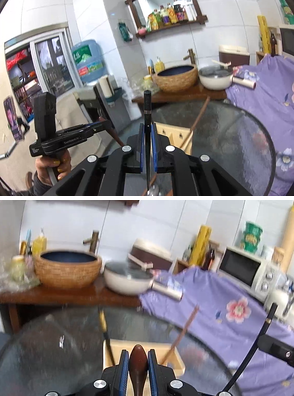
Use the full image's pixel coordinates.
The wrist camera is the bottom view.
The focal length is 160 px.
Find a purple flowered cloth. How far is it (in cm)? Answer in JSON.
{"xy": [230, 315], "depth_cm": 83.3}
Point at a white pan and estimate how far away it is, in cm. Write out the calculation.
Pixel: (128, 280)
Edge pixels: (103, 274), (173, 289)
Size in the image = √((173 - 103)² + (289 - 274)²) = 72 px
Real size ≈ 38.8 cm
Depth = focal length · real size / size in the image = 160 · 38.8 / 72 = 86.2 cm
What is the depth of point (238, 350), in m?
0.683
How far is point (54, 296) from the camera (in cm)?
66.1
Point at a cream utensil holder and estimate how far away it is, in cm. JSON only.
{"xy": [177, 358], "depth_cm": 29.3}
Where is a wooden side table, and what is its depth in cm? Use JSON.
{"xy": [62, 295], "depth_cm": 68.4}
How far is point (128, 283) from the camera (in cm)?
79.6
